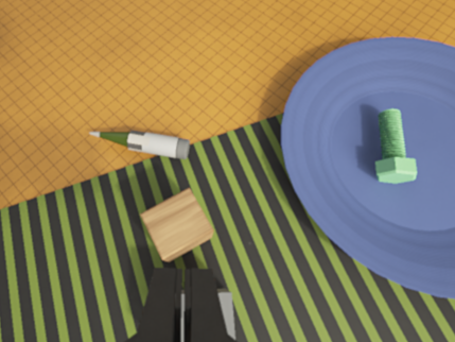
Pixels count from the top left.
| camera depth of the bolt at (394,150) (cm) | 25 |
| distance camera to the spot at (413,333) (cm) | 23 |
| further back: the block at (177,225) or the plate at (450,146) | plate |
| measured depth of the marker at (148,142) (cm) | 24 |
| closest to lens, the spot at (237,268) or the spot at (94,55) | spot at (237,268) |
